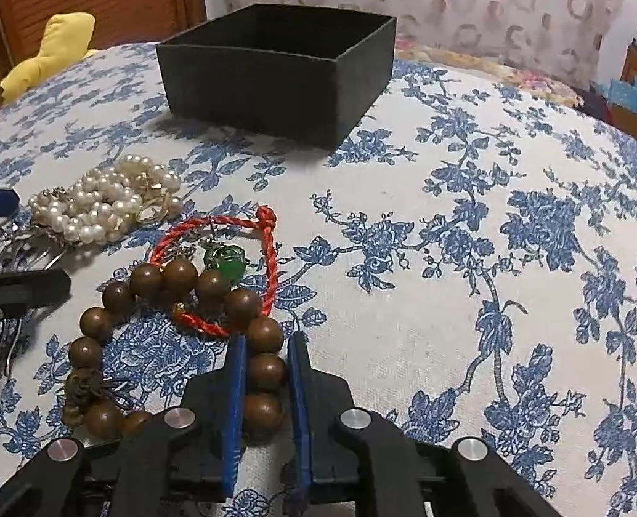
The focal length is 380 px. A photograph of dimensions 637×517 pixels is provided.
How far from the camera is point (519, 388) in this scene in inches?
4.78

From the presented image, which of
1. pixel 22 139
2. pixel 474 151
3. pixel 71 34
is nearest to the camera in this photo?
pixel 474 151

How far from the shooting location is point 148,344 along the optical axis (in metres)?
0.130

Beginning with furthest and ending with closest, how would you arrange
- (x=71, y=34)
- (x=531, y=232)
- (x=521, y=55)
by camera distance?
(x=521, y=55) → (x=71, y=34) → (x=531, y=232)

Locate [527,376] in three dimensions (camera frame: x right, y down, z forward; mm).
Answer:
(81, 44, 124)

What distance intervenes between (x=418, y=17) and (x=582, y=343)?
81.78 inches

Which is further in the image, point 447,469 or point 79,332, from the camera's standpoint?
point 79,332

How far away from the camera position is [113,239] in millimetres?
162

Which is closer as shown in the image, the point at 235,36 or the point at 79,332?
the point at 79,332

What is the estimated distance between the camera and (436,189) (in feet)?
0.635

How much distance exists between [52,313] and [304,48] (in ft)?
0.906

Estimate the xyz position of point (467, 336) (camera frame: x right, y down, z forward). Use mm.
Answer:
(58, 30, 136)

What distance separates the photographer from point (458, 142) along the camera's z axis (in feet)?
0.749

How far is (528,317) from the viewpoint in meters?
0.142

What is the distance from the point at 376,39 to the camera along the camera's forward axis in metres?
0.214

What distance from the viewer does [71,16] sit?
0.486 metres

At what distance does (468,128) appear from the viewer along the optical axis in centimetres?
24.1

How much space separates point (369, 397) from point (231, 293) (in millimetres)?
60

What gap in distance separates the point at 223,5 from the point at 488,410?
2.513 metres

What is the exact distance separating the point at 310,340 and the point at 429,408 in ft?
0.162

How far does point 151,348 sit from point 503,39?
2166mm

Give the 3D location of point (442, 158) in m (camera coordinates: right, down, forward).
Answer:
(0.076, -0.059, 0.214)

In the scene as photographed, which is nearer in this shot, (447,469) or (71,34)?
(447,469)
